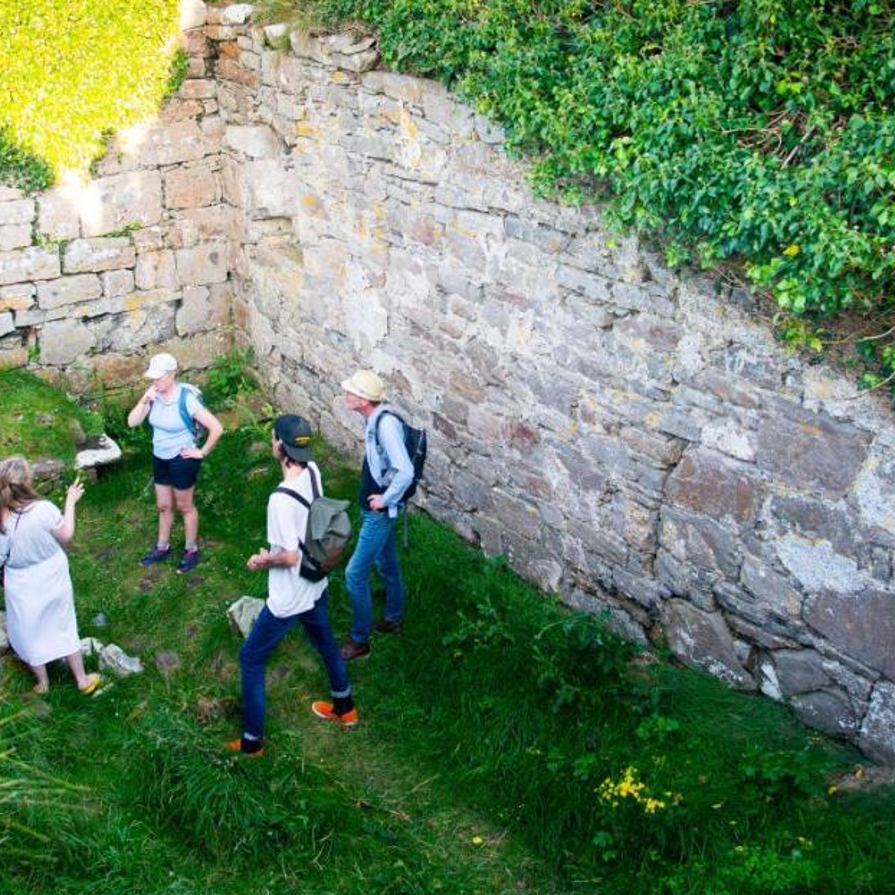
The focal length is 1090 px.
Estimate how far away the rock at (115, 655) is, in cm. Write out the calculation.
Edges: (80, 646), (143, 670)
True size ~ 38.9 cm
Size in the image = sqrt((143 - 80)**2 + (670 - 646)**2) = 67 px
Distance from the camera = focal length * true size / size in the image = 1090 * 38.9 / 67 = 632.9 cm
